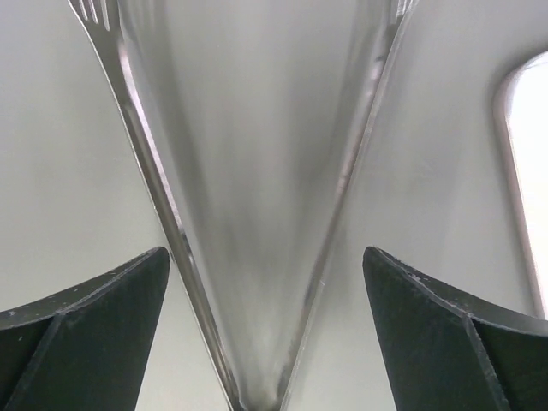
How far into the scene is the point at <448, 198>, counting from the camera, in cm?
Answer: Around 16.9 centimeters
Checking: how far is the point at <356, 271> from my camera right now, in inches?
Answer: Around 7.0 inches
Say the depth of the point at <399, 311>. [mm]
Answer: Around 109 millimeters
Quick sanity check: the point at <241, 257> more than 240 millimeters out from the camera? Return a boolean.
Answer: False
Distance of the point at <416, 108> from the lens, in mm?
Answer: Around 160 millimeters
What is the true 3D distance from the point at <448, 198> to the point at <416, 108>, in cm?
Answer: Around 4.8 centimeters
